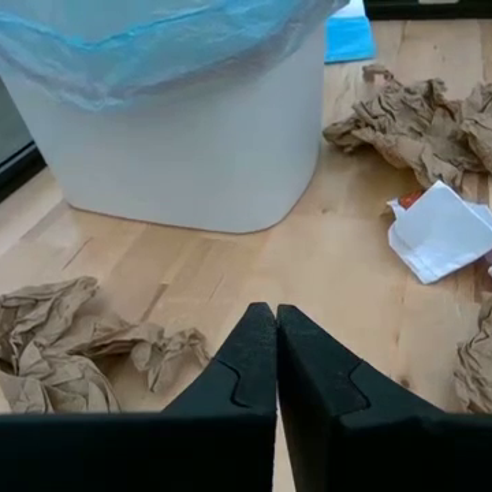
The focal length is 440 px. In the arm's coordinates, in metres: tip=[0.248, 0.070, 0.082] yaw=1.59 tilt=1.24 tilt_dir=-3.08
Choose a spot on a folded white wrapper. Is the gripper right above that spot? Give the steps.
Folded white wrapper: pixel (444, 235)
Where the gripper would land: (295, 491)
Gap right in the image ≈ 0.094 m
Gap up in the image ≈ 0.121 m
Image right, in the arm's axes = (cos(yaw), sin(yaw)) = (cos(1.59), sin(1.59)) = (-0.019, 1.000)
Image up, in the arm's axes = (-sin(yaw), cos(yaw)) = (-1.000, -0.019)
Move = gap right * image right + gap up * image up = 0.094 * (-0.019, 1.000) + 0.121 * (-1.000, -0.019) = (-0.123, 0.092) m
New position = tip + move = (0.248, 0.070) + (-0.123, 0.092) = (0.125, 0.162) m
Distance to move = sqrt((-0.123)^2 + 0.092^2) = 0.154 m
Lined up (within 0.02 m)? 0.154 >= 0.02, so no
